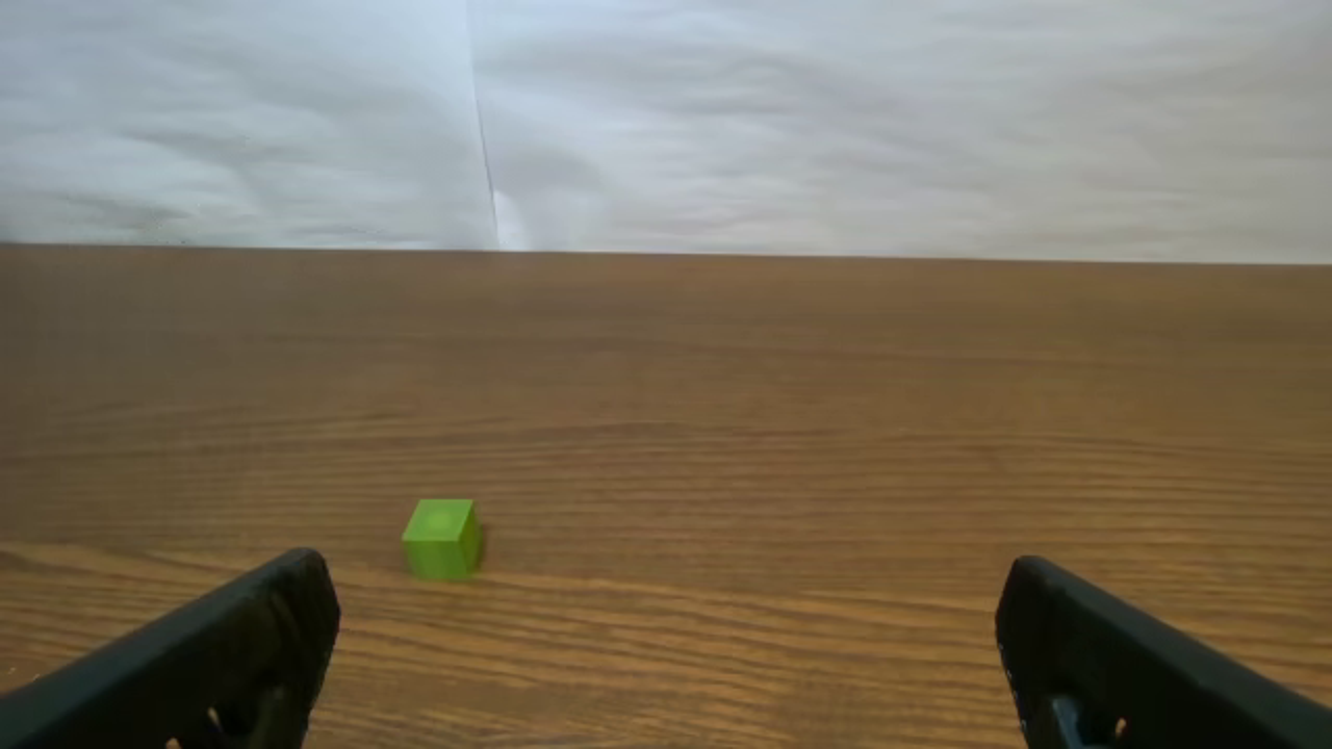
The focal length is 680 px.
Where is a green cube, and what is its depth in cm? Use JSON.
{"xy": [442, 537], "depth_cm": 30.5}
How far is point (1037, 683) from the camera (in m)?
0.089
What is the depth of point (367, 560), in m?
0.330
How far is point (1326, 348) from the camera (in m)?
0.464
